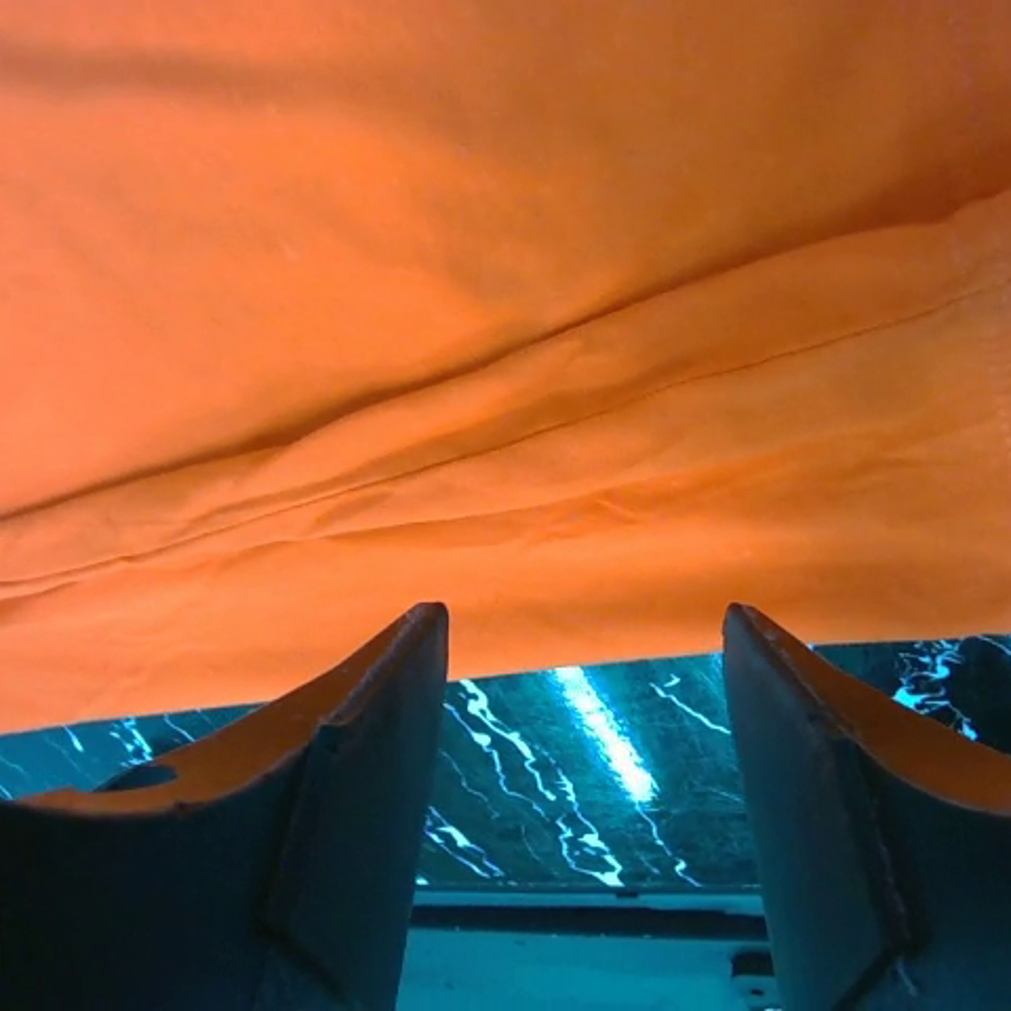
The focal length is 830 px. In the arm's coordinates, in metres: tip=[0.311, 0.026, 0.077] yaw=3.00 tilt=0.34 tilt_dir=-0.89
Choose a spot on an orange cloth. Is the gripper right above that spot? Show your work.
Orange cloth: pixel (586, 325)
Spot straight below the gripper: (646, 454)
Gap right in the picture ≈ -0.017 m
Gap up in the picture ≈ 0.027 m
Picture right, in the arm's axes = (cos(yaw), sin(yaw)) = (cos(3.00), sin(3.00)) = (-0.990, 0.141)
Picture up, in the arm's axes = (-sin(yaw), cos(yaw)) = (-0.141, -0.990)
Move = gap right × picture right + gap up × picture up = -0.017 × (-0.990, 0.141) + 0.027 × (-0.141, -0.990) = (0.013, -0.029) m
Goal = tip + move = (0.311, 0.026) + (0.013, -0.029) = (0.324, -0.003) m
Distance to move = √(0.013² + (-0.029)²) = 0.032 m
Lined up (within 0.02 m)? 0.032 ≥ 0.02, so no
